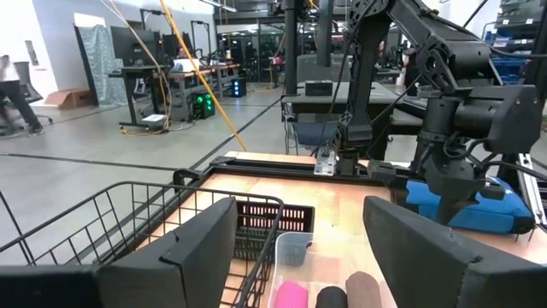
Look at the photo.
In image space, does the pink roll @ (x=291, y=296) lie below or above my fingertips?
Below.
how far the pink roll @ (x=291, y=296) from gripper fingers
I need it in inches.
10.2 in.
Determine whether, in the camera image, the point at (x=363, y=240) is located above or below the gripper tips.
Below.
